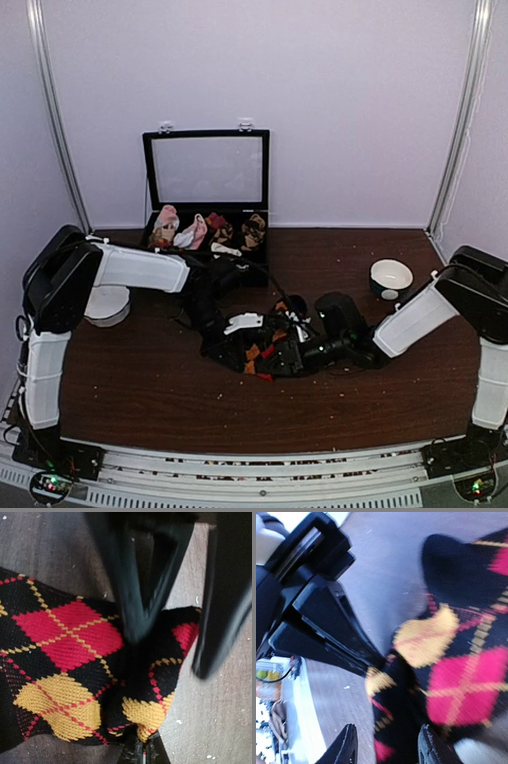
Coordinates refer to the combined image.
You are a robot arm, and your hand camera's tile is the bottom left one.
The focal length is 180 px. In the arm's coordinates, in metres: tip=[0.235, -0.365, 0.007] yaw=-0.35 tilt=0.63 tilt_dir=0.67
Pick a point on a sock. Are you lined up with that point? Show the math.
Sock: pixel (69, 635)
Where the gripper would land if it went straight down: (141, 731)
Offset right in the image: about -0.040 m
Offset up in the image: about 0.055 m
Image right, in the arm's axes = (cos(yaw), sin(yaw)) = (cos(-0.35), sin(-0.35)) = (0.939, -0.343)
Image up, in the arm's axes = (-sin(yaw), cos(yaw)) = (0.343, 0.939)
Move = offset right * image right + offset up * image up = -0.040 * (0.939, -0.343) + 0.055 * (0.343, 0.939) = (-0.019, 0.065) m
Goal = tip + move = (0.235, -0.365) + (-0.019, 0.065) = (0.216, -0.300) m
Distance to move = sqrt((-0.019)^2 + 0.065^2) = 0.068 m
Lined up (within 0.02 m)? 0.068 >= 0.02, so no
